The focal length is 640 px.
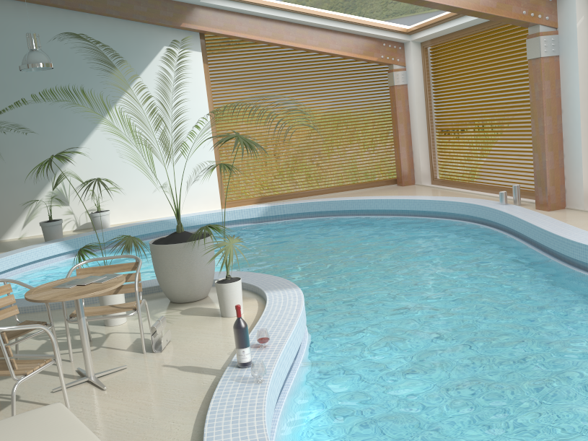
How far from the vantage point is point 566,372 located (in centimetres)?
459

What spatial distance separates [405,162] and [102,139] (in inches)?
254

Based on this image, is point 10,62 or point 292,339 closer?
point 292,339

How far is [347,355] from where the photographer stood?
17.5ft

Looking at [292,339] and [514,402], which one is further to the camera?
[292,339]

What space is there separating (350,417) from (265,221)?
28.8 ft

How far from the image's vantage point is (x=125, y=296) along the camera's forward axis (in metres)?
6.99

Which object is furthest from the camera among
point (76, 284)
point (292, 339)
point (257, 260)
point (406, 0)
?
point (257, 260)

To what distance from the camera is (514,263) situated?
302 inches

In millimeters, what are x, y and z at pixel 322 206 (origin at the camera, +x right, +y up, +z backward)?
(567, 270, -12617)

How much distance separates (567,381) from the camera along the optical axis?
14.6 ft

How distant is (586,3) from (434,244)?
3815 mm

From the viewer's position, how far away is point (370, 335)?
5771 mm

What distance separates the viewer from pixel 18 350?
526 cm

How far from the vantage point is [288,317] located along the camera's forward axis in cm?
544

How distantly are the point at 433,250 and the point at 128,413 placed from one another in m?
5.65

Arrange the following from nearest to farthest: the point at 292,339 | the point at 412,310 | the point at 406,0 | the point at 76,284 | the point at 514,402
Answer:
the point at 514,402 → the point at 76,284 → the point at 292,339 → the point at 412,310 → the point at 406,0

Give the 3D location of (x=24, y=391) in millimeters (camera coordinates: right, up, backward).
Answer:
(-1955, -1242, -4616)

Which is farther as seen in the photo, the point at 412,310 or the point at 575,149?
the point at 575,149

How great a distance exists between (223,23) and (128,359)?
9143 mm

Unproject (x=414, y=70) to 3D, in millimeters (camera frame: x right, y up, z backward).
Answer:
(2536, 3161, -13514)

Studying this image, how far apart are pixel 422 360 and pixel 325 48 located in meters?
9.45

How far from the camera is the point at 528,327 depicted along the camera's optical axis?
5.56 metres
